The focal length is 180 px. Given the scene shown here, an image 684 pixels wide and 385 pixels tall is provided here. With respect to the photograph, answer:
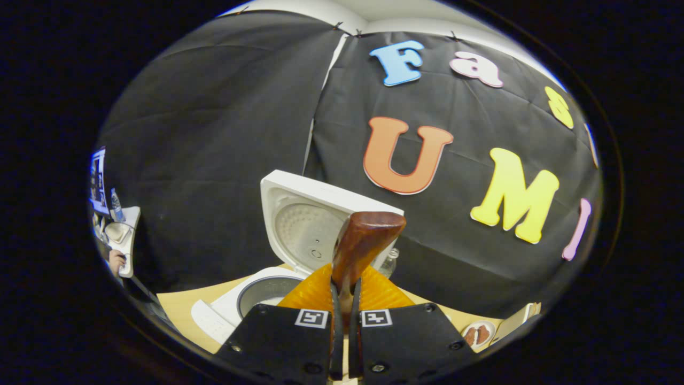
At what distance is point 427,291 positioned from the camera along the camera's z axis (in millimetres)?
533

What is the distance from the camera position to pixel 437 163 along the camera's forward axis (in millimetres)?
527

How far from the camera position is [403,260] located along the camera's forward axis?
59.3 cm

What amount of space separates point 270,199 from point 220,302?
1.012 feet

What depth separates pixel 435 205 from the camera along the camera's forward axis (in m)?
0.541

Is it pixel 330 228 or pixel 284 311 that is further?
pixel 330 228

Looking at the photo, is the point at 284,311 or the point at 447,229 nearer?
the point at 284,311

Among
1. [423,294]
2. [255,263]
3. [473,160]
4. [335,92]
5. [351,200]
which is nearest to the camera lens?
[351,200]

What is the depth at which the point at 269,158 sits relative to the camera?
743 millimetres

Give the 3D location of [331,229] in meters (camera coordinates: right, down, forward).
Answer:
(-0.018, 0.061, 0.269)

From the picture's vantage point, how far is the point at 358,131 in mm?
708

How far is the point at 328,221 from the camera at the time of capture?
0.863 feet

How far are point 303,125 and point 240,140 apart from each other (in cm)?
35.5

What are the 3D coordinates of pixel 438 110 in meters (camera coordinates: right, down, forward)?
(0.348, -0.353, 0.486)

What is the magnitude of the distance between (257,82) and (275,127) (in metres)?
0.306

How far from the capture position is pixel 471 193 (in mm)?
477

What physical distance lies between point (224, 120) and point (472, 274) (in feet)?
4.329

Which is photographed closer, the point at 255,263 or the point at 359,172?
the point at 359,172

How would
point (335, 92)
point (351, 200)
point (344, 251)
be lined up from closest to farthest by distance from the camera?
point (344, 251), point (351, 200), point (335, 92)

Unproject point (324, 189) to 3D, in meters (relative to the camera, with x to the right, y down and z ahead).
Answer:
(-0.028, -0.011, 0.257)

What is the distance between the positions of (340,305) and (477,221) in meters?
0.608

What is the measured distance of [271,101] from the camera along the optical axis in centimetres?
63.7

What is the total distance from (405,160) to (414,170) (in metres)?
0.053
